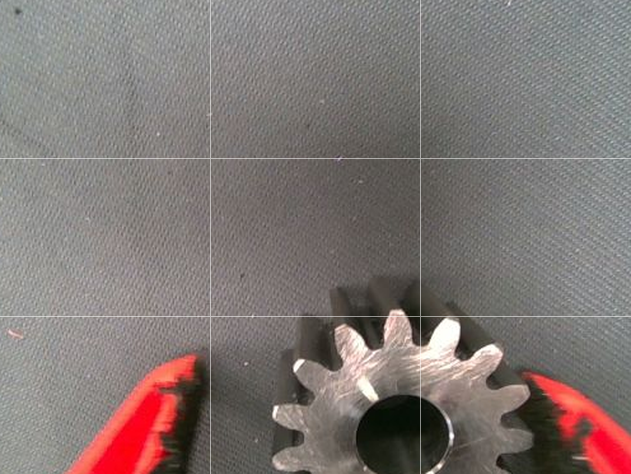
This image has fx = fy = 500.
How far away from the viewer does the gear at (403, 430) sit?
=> 8.3cm
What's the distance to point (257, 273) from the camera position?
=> 9.6cm
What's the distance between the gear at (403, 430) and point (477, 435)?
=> 1.4cm
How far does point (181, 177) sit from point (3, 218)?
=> 3.5cm
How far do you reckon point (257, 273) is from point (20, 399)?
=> 5.6cm
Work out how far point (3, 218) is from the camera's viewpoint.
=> 9.4cm
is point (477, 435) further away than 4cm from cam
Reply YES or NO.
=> YES
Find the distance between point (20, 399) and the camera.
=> 9.9cm
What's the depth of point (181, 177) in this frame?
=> 9.3cm
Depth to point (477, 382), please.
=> 7.3cm
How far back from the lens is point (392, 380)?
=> 7.3cm
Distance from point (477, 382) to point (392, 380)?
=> 1.3cm
